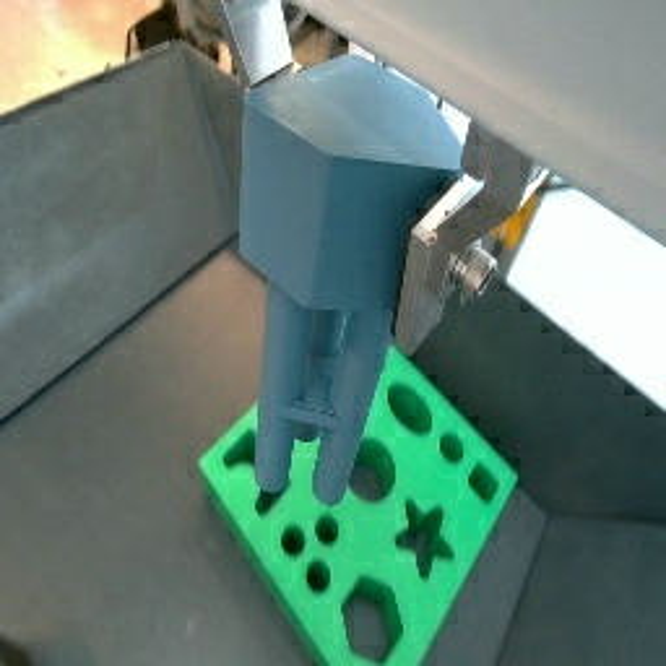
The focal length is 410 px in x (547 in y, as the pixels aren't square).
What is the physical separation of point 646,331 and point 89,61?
100.29 inches

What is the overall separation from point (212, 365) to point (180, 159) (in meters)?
0.23

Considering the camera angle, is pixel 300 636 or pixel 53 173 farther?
pixel 53 173

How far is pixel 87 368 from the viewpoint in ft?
1.57

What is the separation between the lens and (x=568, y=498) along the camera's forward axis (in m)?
0.44

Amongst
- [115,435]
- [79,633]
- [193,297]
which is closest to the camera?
[79,633]

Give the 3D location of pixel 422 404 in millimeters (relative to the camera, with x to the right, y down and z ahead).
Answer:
(109, 60, 454)

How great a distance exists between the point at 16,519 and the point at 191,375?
0.642 feet

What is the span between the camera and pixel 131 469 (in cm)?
42.8

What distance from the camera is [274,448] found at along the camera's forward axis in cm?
19.6

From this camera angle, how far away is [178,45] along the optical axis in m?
0.57

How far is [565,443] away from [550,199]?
0.19m

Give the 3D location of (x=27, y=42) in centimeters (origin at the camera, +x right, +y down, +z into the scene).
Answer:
(-156.7, -114.4, 211.8)

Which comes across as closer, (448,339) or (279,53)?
(279,53)

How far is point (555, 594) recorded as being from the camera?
0.39 metres

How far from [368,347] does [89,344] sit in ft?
1.43

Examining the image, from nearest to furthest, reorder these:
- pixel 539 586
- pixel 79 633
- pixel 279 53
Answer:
pixel 279 53, pixel 79 633, pixel 539 586

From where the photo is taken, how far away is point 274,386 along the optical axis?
179 mm

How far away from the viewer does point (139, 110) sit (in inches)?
20.86

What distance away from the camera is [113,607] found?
1.204ft

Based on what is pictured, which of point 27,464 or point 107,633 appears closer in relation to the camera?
point 107,633

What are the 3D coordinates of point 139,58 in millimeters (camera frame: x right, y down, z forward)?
(-248, -274, 535)

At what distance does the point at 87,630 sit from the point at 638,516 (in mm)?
525
